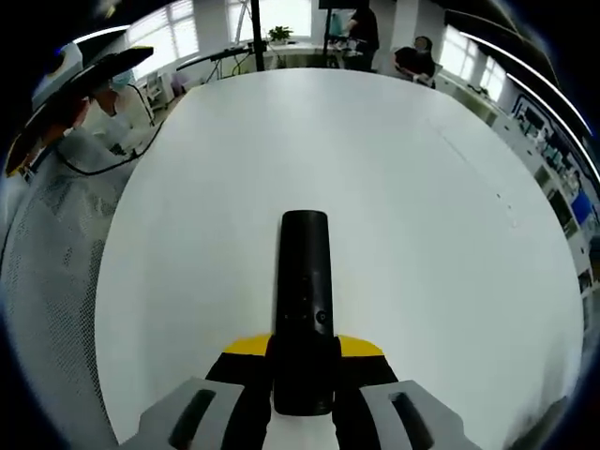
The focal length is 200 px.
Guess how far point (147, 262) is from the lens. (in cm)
14.6
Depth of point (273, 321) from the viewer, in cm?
12.8
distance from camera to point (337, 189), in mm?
189
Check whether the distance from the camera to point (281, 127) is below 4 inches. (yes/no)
No
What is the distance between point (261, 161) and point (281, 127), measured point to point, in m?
0.085
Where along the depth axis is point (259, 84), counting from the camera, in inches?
15.3
